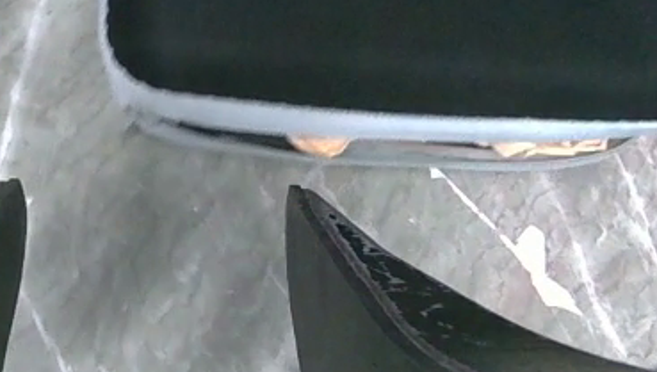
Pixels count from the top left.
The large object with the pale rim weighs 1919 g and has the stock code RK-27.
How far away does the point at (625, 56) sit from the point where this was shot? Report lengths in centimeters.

22.6 centimeters

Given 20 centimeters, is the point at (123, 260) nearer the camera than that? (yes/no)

no

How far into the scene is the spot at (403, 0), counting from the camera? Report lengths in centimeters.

21.3 centimeters

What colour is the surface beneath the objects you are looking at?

The surface is grey with white streaks.

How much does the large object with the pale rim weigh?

The large object with the pale rim weighs 1919 g.

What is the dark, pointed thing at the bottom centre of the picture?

One of your gripper's fingers

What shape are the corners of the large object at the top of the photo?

Rounded

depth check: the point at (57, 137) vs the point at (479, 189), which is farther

the point at (479, 189)

